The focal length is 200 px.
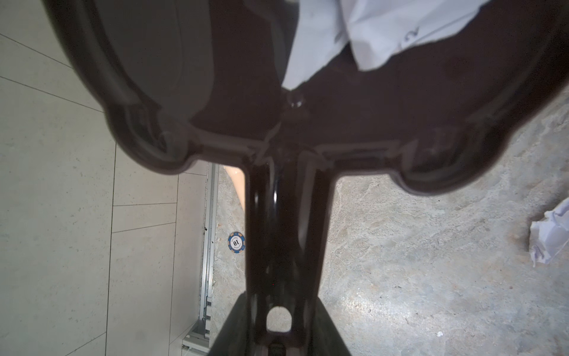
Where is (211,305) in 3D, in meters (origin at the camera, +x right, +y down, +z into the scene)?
(-0.138, 0.231, 0.426)

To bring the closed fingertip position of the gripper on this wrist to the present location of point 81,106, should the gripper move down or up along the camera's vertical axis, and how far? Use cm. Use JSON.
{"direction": "up", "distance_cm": 15.0}

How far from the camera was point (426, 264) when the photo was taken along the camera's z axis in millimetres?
320

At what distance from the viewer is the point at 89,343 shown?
0.894 feet

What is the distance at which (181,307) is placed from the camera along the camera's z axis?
0.43 meters

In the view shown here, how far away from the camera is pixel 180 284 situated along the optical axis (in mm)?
430

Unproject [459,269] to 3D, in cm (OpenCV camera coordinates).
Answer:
(28.6, 11.5, 30.8)

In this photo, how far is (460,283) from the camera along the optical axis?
12.08 inches

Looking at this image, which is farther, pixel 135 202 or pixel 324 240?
pixel 135 202

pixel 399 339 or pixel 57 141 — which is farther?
pixel 399 339

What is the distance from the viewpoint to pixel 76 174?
25.0cm

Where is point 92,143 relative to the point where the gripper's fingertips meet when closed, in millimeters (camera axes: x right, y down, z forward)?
(-243, -109, 170)

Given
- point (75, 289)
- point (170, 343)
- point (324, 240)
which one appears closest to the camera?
point (324, 240)

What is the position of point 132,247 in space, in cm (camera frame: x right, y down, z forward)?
(-23.3, 8.8, 32.5)

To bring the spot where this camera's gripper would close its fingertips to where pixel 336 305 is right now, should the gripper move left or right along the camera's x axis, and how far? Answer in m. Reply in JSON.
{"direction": "right", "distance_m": 0.110}

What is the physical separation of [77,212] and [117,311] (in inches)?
6.27

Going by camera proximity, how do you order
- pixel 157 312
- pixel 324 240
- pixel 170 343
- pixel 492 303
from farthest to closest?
pixel 170 343
pixel 157 312
pixel 492 303
pixel 324 240

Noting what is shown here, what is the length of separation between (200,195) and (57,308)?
273 mm

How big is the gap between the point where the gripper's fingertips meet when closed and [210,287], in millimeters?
402

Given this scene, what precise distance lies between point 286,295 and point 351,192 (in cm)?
31.3

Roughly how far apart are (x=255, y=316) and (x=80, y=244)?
0.31m

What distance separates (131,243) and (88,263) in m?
0.06

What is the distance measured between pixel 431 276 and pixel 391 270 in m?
0.06

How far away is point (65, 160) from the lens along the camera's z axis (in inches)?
9.40

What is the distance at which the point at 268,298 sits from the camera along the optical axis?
0.234 feet

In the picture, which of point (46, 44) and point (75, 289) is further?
point (75, 289)

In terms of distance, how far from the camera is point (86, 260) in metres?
0.27
